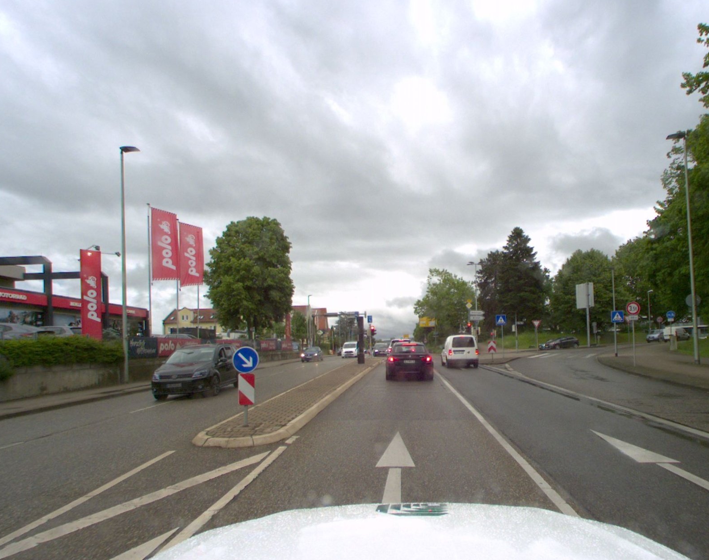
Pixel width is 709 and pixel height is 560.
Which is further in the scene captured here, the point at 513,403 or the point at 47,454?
the point at 513,403

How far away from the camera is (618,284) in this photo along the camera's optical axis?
63053 mm

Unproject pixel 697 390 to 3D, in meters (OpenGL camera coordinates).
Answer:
(9.69, -3.02, -10.84)

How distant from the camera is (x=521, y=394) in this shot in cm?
1114

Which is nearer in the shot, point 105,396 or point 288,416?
point 288,416

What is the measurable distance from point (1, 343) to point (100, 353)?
13.8 ft

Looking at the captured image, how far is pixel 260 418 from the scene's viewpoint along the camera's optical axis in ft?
24.2

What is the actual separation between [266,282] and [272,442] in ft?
157

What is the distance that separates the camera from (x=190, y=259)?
93.0ft

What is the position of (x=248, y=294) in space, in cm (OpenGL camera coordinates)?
(-1197, -195, -5279)

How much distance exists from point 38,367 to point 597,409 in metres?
17.4

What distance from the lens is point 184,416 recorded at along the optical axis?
937cm

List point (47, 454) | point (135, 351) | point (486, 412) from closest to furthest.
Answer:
point (47, 454) < point (486, 412) < point (135, 351)

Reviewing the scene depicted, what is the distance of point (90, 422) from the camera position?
981cm

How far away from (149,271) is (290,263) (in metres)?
33.2

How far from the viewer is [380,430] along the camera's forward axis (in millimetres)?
6892

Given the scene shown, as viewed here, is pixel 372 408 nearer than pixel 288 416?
No

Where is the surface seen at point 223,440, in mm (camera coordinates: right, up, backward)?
(-1883, -2325, -6354)

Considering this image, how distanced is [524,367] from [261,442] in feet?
61.5

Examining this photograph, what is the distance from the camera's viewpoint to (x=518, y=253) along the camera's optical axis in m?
71.8

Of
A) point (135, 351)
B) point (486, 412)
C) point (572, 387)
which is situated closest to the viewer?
point (486, 412)

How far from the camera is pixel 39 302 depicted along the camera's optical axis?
126ft

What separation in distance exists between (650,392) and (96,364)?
20.1 m
